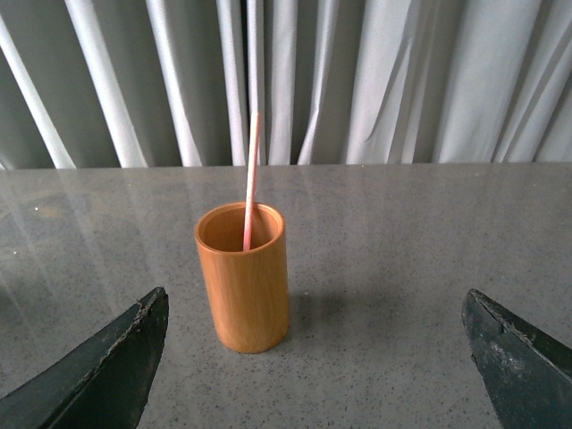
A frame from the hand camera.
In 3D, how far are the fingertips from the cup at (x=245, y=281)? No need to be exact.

Something like 8 inches.

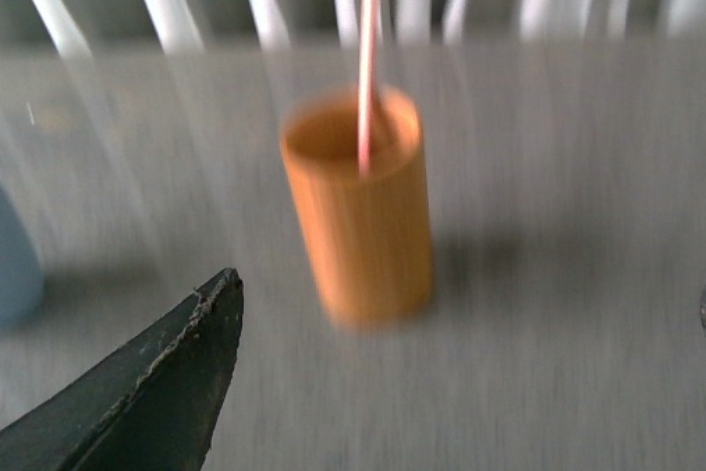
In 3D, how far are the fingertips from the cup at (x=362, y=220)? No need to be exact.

Something like 8 inches.

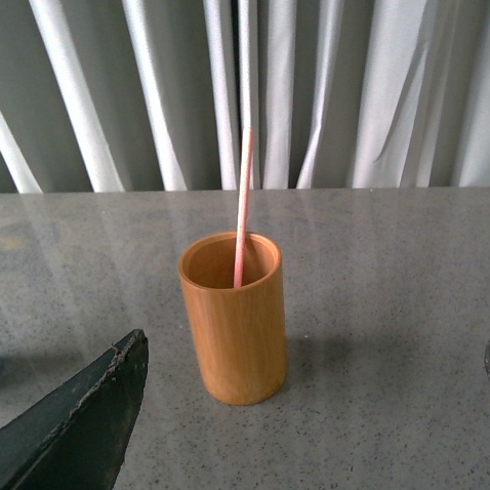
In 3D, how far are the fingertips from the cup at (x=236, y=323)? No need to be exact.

Something like 8 inches.

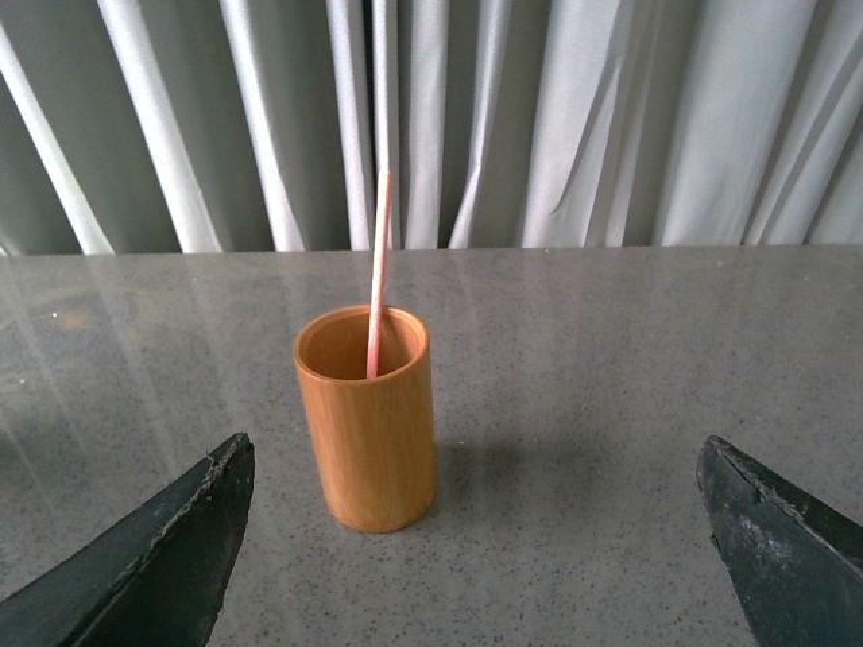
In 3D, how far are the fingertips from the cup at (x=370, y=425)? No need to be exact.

Something like 8 inches.

